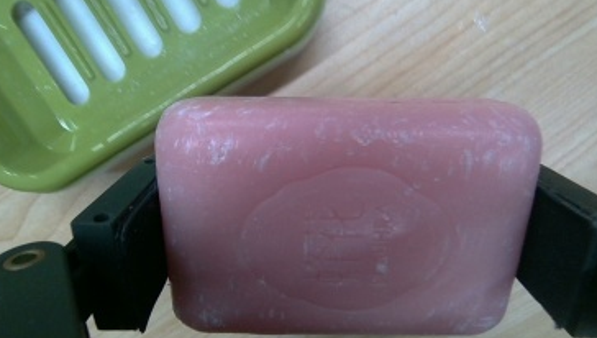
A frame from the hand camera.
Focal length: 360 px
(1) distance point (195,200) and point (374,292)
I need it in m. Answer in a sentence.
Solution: They're about 0.039 m apart.
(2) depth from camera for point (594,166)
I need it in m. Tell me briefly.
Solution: Estimated at 0.149 m.
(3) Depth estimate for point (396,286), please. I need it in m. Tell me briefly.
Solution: About 0.069 m from the camera.
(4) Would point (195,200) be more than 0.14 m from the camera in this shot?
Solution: nope
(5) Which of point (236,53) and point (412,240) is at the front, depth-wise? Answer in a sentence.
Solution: Point (412,240) is nearer the lens.
